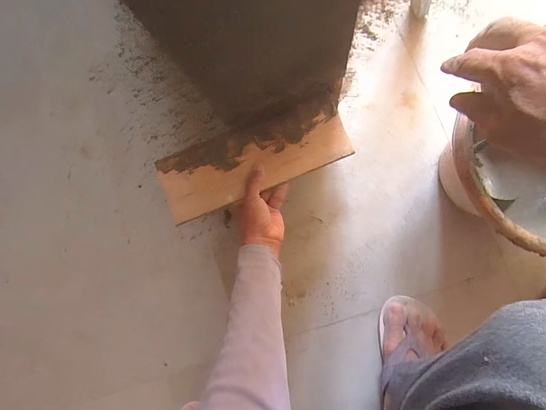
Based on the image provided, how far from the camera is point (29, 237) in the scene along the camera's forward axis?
1.922 feet

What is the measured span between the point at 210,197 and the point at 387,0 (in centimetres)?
47.2

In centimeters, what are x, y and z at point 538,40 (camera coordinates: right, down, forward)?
(18.0, -11.2, 19.0)

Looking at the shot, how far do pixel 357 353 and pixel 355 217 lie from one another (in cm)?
22.5

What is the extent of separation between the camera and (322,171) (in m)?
0.498

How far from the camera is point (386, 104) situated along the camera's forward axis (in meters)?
0.491

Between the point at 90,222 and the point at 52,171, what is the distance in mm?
136

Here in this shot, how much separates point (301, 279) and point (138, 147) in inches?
16.04

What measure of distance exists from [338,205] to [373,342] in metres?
0.235

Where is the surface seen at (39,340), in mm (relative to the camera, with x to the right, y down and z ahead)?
(-484, 281, 585)

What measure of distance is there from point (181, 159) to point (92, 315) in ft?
1.259

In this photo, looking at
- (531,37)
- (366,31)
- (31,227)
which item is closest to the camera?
(531,37)

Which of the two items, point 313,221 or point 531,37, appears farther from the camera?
point 313,221

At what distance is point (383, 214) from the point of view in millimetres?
481

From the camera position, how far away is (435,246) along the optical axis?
46.7cm

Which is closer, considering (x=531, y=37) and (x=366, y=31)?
(x=531, y=37)

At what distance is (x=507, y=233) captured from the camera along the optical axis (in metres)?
0.299

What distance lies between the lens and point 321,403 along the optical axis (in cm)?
45.1

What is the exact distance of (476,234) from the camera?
45.6cm

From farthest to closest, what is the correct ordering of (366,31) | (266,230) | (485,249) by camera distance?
1. (366,31)
2. (485,249)
3. (266,230)

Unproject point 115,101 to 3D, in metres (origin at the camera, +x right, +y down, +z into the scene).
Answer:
(-0.323, -0.212, 0.578)

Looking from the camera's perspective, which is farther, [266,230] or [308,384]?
[308,384]

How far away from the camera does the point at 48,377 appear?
0.558 m
